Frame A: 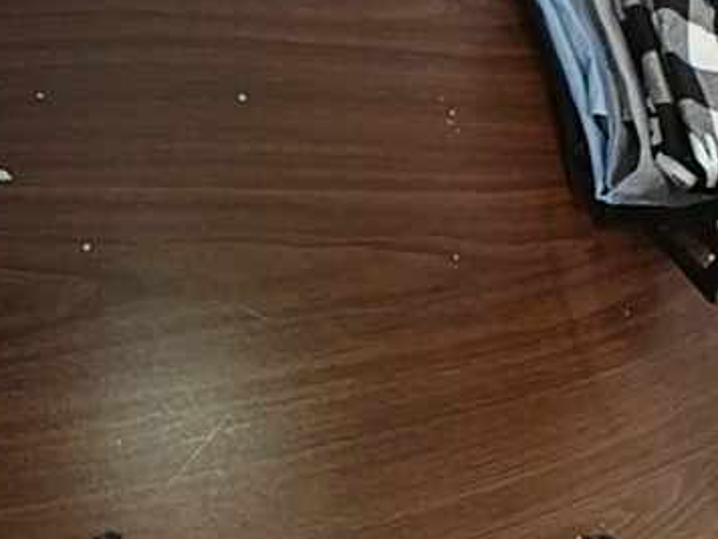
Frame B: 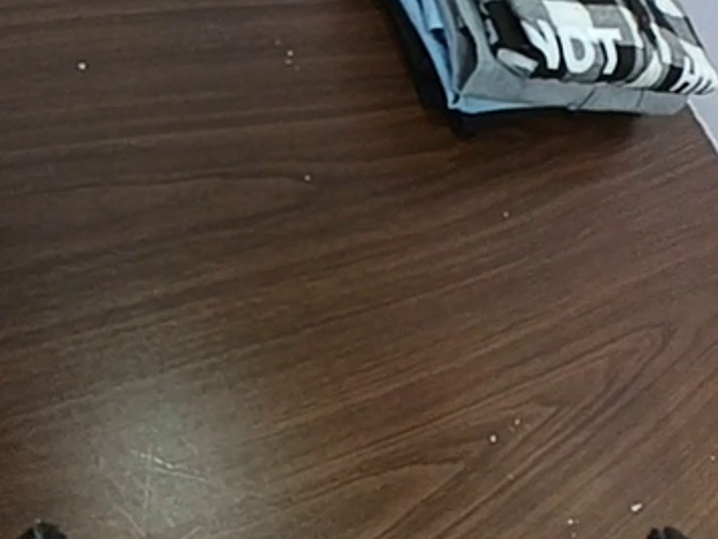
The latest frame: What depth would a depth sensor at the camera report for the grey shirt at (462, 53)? approximately 449 millimeters
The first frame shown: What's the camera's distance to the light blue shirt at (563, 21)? approximately 466 millimeters
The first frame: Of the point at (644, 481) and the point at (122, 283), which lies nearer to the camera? the point at (122, 283)
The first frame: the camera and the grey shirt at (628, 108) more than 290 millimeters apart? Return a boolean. true
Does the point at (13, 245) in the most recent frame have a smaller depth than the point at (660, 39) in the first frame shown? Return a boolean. true
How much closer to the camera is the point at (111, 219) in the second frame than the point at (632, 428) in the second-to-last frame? 86 millimeters
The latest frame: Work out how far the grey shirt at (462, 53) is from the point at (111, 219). approximately 260 millimeters
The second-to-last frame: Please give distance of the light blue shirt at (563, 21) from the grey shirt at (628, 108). approximately 90 millimeters
